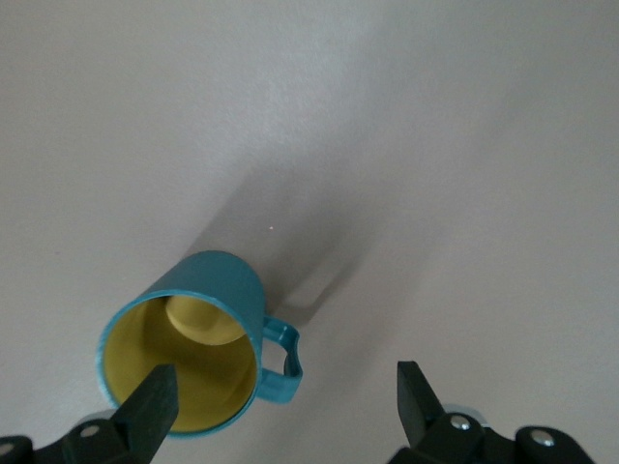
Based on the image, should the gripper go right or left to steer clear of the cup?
right

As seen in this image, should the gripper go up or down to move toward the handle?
down

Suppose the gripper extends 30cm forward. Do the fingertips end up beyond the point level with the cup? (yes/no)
yes

